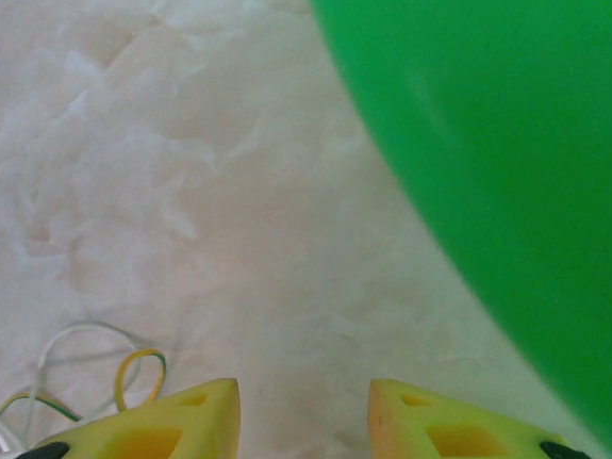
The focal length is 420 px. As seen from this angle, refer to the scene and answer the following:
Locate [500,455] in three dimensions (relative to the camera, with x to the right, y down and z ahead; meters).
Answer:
(0.030, 0.035, 0.063)

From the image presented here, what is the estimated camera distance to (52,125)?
17.9 centimetres

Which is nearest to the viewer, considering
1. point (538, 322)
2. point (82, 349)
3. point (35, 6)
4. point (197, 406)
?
point (197, 406)

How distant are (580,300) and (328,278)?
6.3cm

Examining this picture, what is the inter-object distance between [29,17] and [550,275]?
24.6cm

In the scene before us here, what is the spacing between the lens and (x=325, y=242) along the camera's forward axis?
124mm

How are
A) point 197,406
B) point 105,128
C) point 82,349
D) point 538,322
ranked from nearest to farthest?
point 197,406 < point 538,322 < point 82,349 < point 105,128

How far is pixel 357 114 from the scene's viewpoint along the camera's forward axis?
0.13 m

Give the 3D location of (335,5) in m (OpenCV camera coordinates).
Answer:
(0.010, -0.075, 0.143)

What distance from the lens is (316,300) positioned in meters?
0.12

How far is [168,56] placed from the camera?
16.4 cm

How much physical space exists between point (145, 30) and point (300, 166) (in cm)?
9.8

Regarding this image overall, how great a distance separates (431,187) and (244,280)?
62 millimetres

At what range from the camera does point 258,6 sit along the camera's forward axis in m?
0.15

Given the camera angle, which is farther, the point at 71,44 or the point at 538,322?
the point at 71,44

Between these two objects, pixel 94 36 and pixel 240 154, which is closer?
pixel 240 154

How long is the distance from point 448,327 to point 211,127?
0.336 ft

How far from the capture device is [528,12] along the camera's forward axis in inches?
4.67

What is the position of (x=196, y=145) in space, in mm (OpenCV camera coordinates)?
(-39, -30, 149)

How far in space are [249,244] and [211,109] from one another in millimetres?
54

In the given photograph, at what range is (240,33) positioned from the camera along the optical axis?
0.507ft

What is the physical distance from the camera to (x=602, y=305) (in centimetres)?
9.7
